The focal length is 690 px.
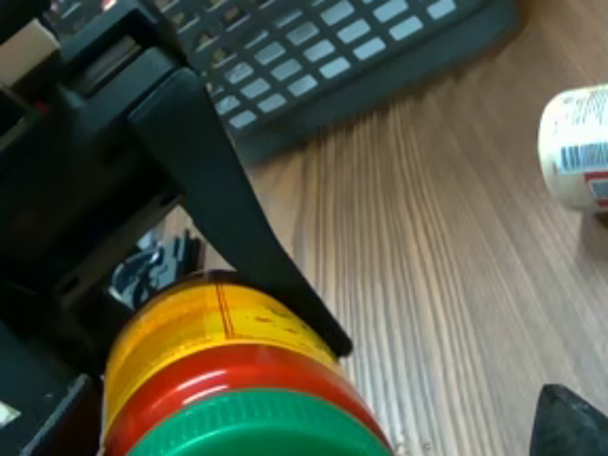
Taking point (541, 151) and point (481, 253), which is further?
point (481, 253)

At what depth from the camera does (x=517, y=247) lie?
403 mm

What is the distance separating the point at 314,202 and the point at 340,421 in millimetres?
494

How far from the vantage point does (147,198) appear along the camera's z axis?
8.06 inches

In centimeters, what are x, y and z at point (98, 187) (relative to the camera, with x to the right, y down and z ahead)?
(-5.5, -1.1, 18.6)

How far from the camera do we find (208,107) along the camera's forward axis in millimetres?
162

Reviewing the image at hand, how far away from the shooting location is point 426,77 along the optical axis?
1.900ft

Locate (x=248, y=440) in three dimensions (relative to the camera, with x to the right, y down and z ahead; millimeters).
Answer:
(-6, 22, 74)

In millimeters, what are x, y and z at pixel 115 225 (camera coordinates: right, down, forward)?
(-56, -1, 205)

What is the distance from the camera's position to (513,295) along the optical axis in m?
0.384

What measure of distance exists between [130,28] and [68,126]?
0.032 meters

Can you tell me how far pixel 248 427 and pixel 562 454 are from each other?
0.039 m

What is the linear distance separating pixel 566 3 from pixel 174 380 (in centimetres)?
51.9

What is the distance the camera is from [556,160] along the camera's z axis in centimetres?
34.4

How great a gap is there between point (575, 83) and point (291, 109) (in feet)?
0.848

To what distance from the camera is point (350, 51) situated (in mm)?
568

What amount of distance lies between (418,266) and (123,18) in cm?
30.9

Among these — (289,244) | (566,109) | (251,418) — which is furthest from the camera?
(289,244)

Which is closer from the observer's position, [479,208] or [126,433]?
[126,433]

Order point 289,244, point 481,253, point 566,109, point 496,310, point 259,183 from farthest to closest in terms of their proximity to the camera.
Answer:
point 259,183, point 289,244, point 481,253, point 496,310, point 566,109

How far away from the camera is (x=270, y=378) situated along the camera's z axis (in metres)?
0.089

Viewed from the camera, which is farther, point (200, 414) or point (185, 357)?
point (185, 357)

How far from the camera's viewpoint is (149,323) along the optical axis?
138 millimetres
